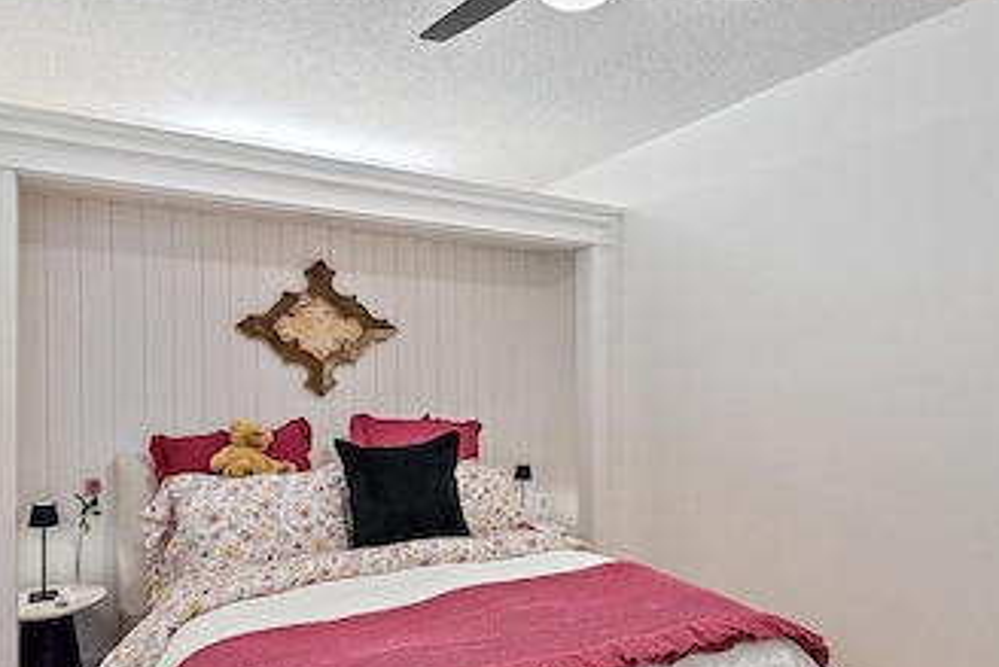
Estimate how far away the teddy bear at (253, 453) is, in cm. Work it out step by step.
Endpoints: (210, 472), (293, 463)
Actual size ≈ 34.0 cm
Apparent size = sqrt((293 - 210)^2 + (472 - 463)^2) = 83 px
Focal length ≈ 710 px
Distance from the camera = focal length * actual size / apparent size = 710 * 34.0 / 83 = 290.8 cm
